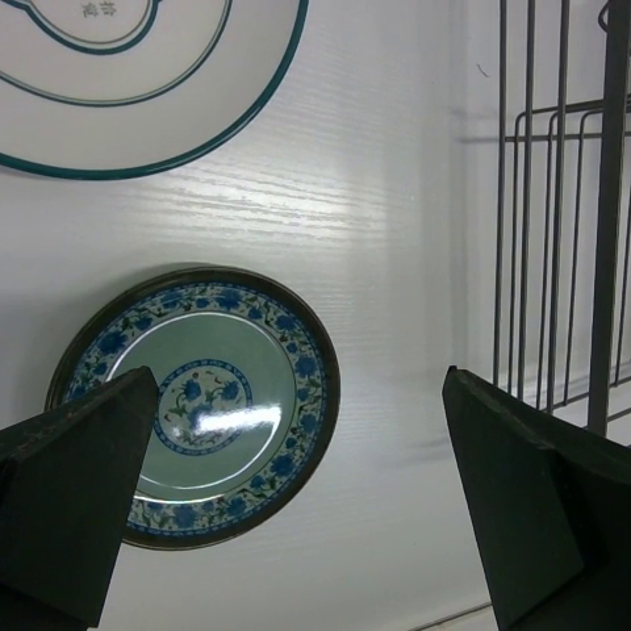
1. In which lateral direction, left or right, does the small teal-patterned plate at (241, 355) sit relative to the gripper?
left
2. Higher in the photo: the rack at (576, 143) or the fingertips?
the rack at (576, 143)
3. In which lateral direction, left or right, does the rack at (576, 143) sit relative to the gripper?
right
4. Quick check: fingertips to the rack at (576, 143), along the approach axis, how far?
0.241 meters
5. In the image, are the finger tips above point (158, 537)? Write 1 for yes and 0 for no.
1
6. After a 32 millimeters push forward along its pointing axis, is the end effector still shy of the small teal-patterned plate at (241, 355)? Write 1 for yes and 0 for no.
1
